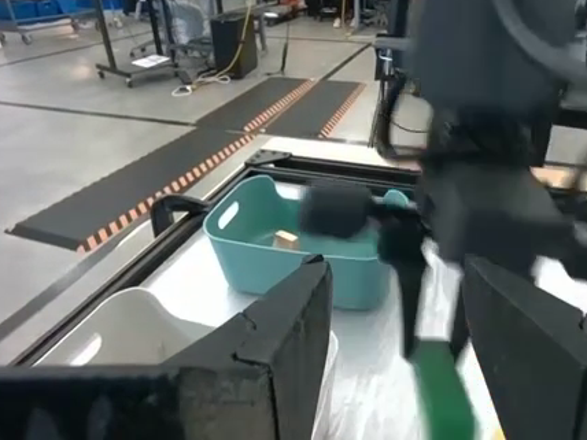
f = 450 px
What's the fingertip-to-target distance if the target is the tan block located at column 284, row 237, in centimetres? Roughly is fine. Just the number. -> 44
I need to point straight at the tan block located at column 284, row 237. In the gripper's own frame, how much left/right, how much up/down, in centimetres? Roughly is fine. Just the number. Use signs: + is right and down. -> -10, 18
